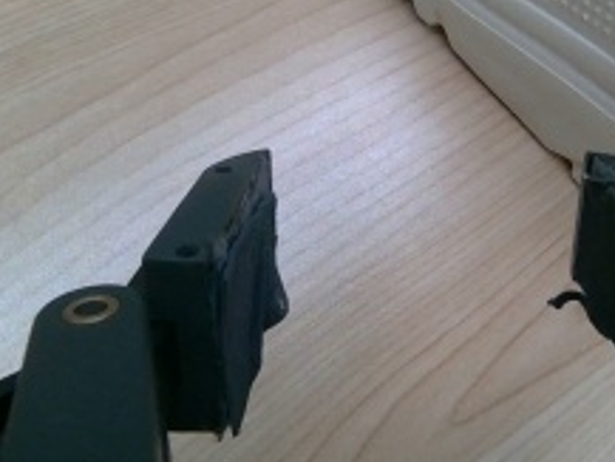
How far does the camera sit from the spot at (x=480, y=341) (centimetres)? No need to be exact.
16 centimetres.
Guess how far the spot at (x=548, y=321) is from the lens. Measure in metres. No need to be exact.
0.17 metres.
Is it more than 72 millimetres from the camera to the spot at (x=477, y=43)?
Yes.
